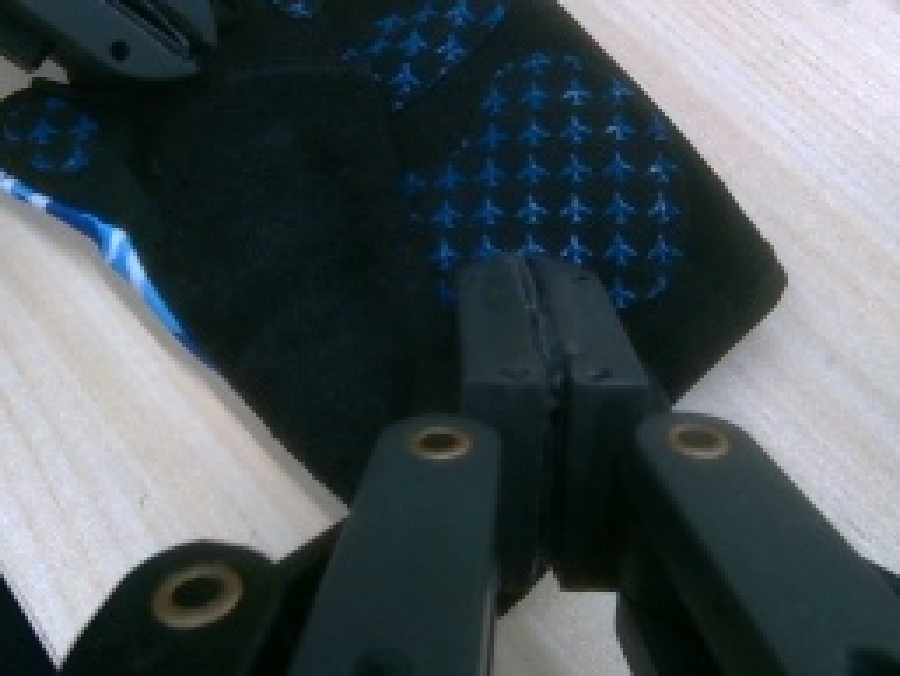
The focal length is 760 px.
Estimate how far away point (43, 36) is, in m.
0.114
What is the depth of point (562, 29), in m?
0.128
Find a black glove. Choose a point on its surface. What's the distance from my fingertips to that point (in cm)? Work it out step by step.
Where the fingertips would meet: at (510, 310), depth ≈ 11.2 cm
Black glove: at (407, 134), depth ≈ 12.3 cm
Ahead = object depth - fingertip depth = 12.3 - 11.2 = 1.1 cm
Right of the fingertips ≈ -1.6 cm
Down from the fingertips ≈ -2.8 cm
Total distance = sqrt(ahead^2 + right^2 + down^2) = sqrt(1.1^2 + (-1.6)^2 + (-2.8)^2) = 3.4 cm
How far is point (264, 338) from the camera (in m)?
0.104
